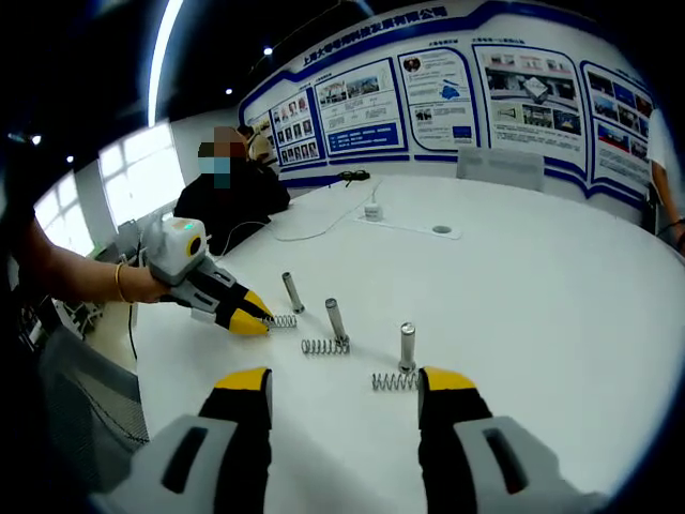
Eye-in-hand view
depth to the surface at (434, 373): 9.1 cm
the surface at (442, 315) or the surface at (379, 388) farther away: The surface at (442, 315)
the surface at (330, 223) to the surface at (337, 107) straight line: 247.9 cm
